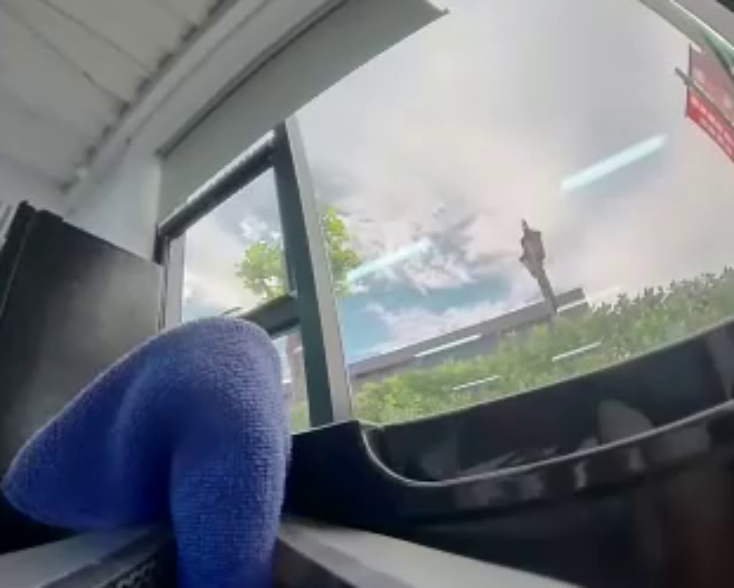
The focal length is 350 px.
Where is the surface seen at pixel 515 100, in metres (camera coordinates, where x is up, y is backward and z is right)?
(0.614, -1.158, 0.510)

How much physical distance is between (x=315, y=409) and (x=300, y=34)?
191.2cm

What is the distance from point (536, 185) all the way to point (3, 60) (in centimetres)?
295.6

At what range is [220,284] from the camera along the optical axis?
1495 mm

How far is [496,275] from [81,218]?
2640 mm

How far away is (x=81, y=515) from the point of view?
0.212 ft

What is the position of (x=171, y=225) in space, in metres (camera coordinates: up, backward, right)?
(0.419, -1.786, -1.063)

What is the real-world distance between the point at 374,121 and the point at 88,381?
133.8 cm

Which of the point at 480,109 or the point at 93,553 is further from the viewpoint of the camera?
the point at 480,109

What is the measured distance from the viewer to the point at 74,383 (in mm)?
523

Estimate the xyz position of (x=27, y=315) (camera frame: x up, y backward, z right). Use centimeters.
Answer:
(-2.4, -47.3, -63.9)

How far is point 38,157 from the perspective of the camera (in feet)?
6.41

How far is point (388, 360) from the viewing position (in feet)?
3.41

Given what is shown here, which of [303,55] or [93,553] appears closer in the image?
[93,553]

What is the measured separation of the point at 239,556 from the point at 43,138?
3207mm

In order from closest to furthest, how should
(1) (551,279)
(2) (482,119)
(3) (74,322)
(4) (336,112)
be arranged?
(3) (74,322)
(1) (551,279)
(2) (482,119)
(4) (336,112)

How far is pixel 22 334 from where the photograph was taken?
1.488 feet

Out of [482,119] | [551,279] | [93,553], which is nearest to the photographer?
[93,553]

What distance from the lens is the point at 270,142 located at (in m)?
1.58

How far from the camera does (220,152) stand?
5.590 feet

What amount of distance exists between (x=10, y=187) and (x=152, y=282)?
2.58m

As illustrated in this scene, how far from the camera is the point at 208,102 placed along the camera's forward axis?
1.95m

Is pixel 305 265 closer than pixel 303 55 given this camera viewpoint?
Yes
